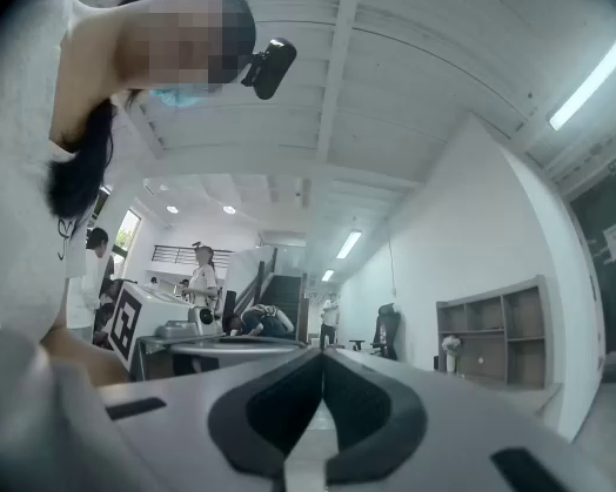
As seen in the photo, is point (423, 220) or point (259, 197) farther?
point (259, 197)

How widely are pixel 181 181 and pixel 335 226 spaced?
9.588 ft

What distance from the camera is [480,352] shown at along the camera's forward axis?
0.745 m

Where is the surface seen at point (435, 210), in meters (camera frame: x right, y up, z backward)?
(1.293, 0.395, -1.544)

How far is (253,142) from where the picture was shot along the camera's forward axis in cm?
181.8

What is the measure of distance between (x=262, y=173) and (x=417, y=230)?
1.868m

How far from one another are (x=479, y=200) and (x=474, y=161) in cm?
35.6

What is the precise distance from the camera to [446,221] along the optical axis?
137.7 centimetres

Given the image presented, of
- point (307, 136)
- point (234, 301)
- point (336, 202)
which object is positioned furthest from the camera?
point (234, 301)

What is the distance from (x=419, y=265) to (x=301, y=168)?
1674 millimetres

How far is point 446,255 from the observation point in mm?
1329

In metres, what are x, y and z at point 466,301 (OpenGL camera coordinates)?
(1.094, -0.367, -0.909)

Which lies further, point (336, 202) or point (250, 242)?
point (250, 242)

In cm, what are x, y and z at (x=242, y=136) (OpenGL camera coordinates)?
(-71.7, 117.6, -175.9)

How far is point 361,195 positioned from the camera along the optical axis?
2.415 m

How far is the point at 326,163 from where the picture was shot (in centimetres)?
178.0

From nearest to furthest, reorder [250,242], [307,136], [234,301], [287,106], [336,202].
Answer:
[287,106] → [307,136] → [336,202] → [234,301] → [250,242]

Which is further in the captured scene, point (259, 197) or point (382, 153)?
point (259, 197)

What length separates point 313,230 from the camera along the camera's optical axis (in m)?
3.063

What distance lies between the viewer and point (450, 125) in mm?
1219

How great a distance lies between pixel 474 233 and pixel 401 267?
114.6 centimetres

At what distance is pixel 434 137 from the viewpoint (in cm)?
140.3

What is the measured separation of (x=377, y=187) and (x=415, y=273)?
1222 mm
